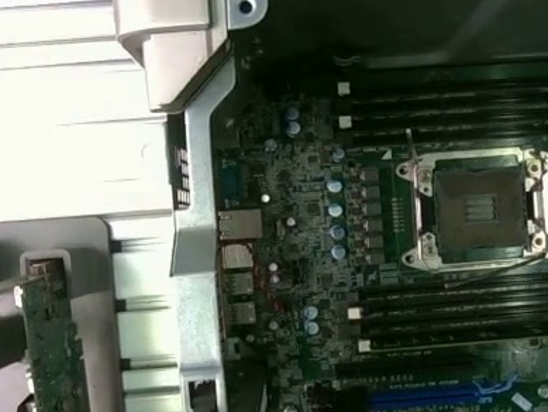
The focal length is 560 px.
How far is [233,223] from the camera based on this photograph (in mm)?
323

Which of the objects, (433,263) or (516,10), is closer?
(516,10)

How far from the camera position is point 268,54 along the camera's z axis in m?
0.306

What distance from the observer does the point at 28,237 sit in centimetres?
37.5

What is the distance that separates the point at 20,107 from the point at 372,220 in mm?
245

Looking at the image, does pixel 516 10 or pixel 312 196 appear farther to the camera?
pixel 312 196

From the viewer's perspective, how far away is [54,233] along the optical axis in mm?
374

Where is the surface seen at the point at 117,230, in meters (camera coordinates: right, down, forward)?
(-0.104, 0.017, 0.375)

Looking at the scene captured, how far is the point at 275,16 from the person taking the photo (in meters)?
0.229

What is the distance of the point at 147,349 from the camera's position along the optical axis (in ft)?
1.219

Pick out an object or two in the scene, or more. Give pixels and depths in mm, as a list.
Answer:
- gpu (58, 380): 313 mm
- motherboard (489, 309): 342 mm

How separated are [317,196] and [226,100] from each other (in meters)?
0.139

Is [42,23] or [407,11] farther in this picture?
[42,23]

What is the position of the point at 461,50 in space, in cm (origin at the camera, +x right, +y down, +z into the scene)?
(11.1, -9.2, 32.8)

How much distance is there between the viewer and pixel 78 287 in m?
0.341

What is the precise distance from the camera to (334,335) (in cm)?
34.8

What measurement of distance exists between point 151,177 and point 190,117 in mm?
162

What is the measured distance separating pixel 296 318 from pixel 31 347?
0.152 metres
